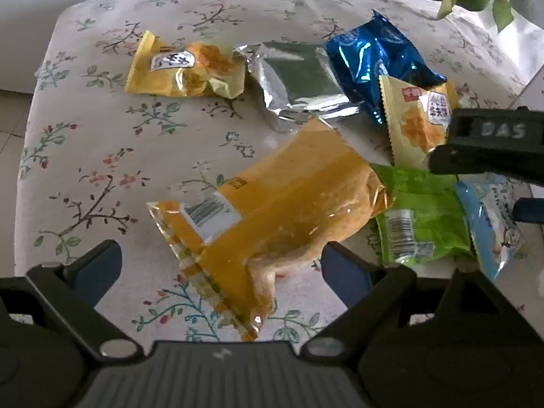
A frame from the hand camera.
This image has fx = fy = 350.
Input: Which direction, left or right in the image, do you nudge the orange-yellow packet seen at (198,70) to move it farther from the silver packet seen at (295,78)?
Output: left
Input: Would a block dropped immediately to the image-right of the silver packet seen at (295,78) crowd the space between the silver packet seen at (295,78) and the green packet seen at (423,227)?
Output: yes
